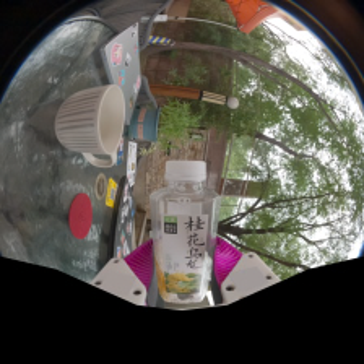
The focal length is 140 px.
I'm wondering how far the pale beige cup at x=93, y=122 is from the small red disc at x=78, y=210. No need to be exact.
Around 18cm.
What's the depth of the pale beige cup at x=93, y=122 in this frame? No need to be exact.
That's 11cm.
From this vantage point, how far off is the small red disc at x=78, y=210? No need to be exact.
Roughly 20cm from the viewpoint.
